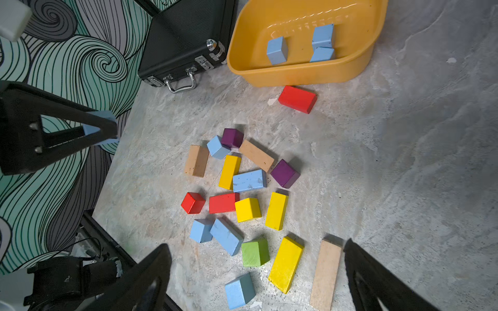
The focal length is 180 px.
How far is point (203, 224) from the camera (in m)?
0.31
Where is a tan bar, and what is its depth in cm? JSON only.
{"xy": [324, 275], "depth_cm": 22.0}
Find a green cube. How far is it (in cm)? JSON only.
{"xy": [254, 253], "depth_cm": 25.5}
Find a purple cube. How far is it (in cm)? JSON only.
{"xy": [231, 137], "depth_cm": 32.9}
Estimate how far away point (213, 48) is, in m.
0.39
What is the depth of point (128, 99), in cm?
66.7
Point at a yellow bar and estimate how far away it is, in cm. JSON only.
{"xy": [285, 263], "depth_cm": 24.3}
